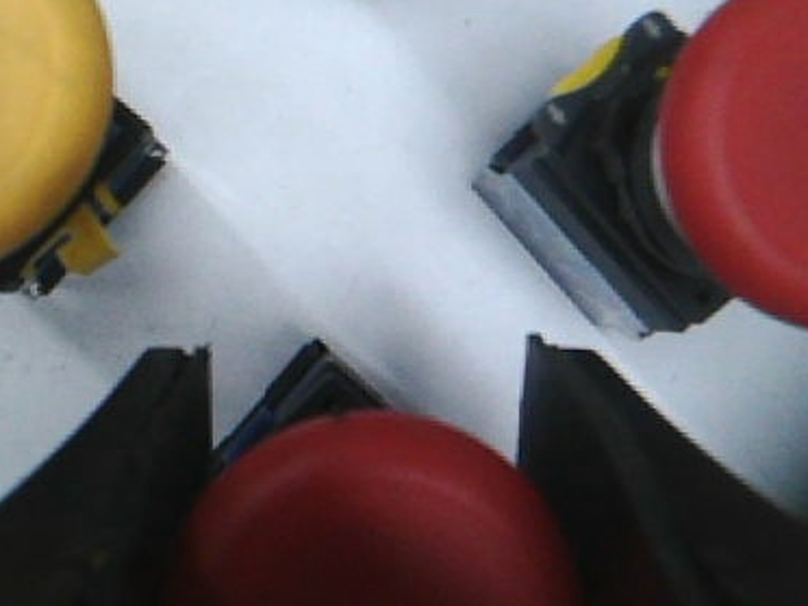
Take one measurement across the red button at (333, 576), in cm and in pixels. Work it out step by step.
True span ≈ 3.8 cm
Edges: (172, 576), (574, 576)
Span in pixels = 574 - 172 = 402 px
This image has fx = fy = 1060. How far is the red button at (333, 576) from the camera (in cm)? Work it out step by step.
Depth = focal length × true span / span in pixels = 1060 × 3.8 / 402 = 10.0 cm
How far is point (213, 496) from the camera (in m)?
0.103
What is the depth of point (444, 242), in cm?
17.9
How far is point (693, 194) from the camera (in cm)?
10.8
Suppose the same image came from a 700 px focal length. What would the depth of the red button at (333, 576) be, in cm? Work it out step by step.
Depth = focal length × true span / span in pixels = 700 × 3.8 / 402 = 6.6 cm
